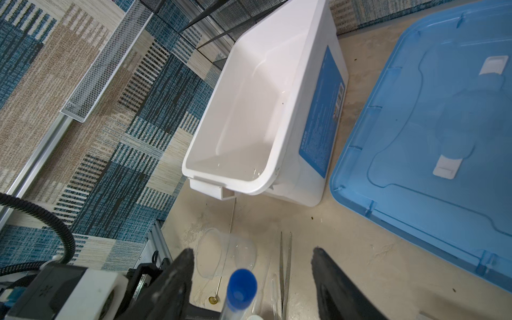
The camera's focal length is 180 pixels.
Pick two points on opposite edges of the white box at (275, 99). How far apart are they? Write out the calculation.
True size ~ 26.1 cm
Opposite edges: (216, 85), (340, 116)
Size in the image = sqrt((340 - 216)**2 + (116 - 85)**2) = 128 px
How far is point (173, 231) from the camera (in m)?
0.63
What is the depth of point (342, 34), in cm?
47.2
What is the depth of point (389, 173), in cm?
26.1
